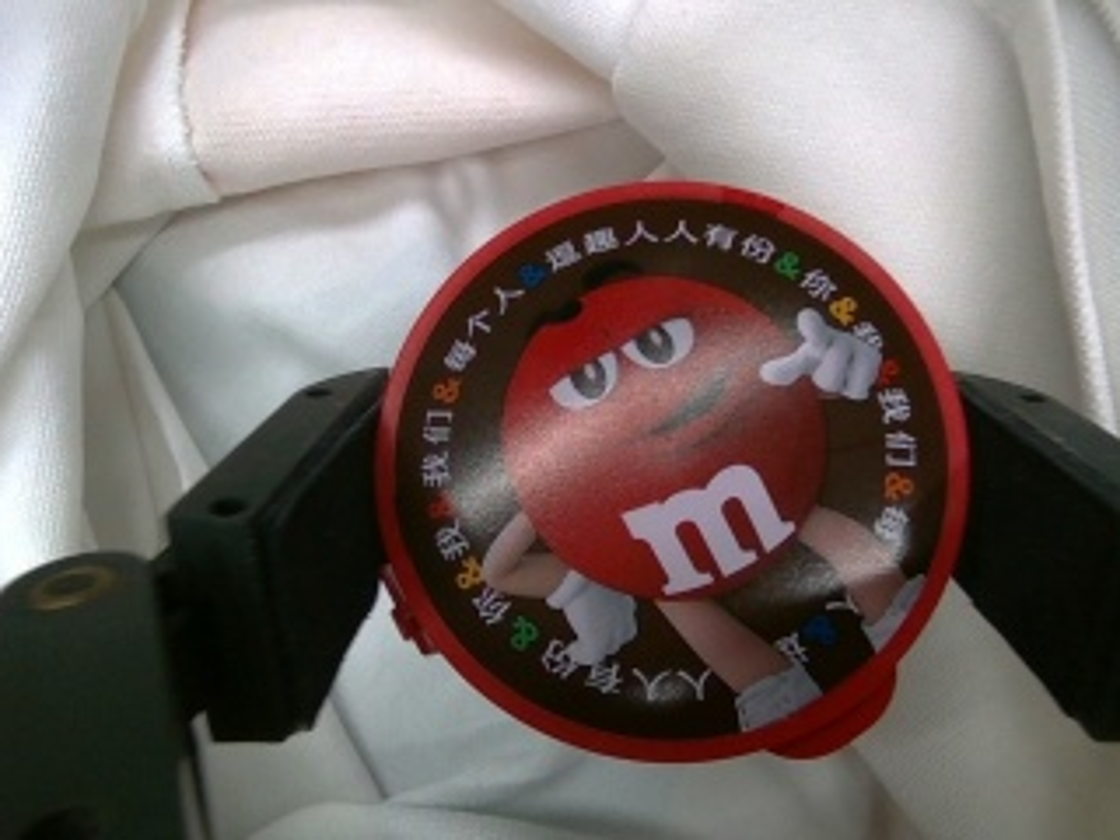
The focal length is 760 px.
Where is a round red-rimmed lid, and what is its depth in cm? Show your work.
Position in the image: (673, 428)
Endpoints: (379, 470), (964, 470)
Size in the image = 964 - 379 = 585 px
Physical size ~ 6.4 cm
Distance = focal length * physical size / size in the image = 760 * 6.4 / 585 = 8.3 cm
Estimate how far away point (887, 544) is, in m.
0.081
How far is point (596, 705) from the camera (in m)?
0.079
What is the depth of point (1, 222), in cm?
12.4
